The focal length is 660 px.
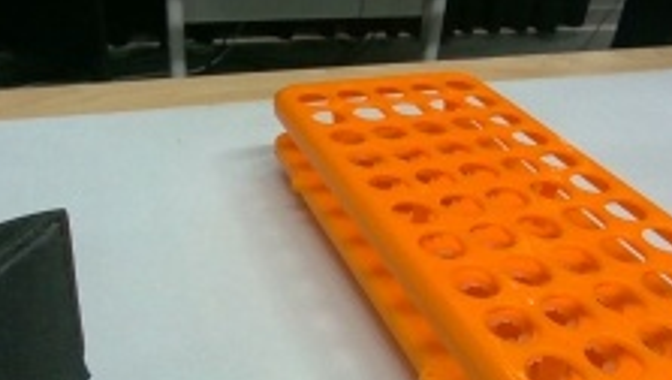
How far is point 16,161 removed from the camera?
1.181 feet

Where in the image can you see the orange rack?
(483,242)

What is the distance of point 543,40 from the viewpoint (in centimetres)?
262.6

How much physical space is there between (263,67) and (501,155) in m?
1.875

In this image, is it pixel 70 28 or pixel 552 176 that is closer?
pixel 552 176

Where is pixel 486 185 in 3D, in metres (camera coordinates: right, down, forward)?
(0.065, -0.002, 0.285)

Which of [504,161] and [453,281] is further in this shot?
[504,161]

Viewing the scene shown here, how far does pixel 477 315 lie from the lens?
0.693ft

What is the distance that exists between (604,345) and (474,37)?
99.33 inches

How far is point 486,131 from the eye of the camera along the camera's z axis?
0.331 metres

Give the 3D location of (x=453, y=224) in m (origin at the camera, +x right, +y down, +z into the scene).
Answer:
(0.046, 0.014, 0.256)

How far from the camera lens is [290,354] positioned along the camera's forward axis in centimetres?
25.6

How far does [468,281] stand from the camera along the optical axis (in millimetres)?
234

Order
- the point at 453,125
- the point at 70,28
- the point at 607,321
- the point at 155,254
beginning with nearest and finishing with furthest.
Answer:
1. the point at 607,321
2. the point at 155,254
3. the point at 453,125
4. the point at 70,28

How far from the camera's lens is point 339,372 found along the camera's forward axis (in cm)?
25.0

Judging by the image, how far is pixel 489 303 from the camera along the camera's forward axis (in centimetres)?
21.7

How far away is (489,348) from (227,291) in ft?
0.416

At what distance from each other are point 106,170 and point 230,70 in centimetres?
176.1
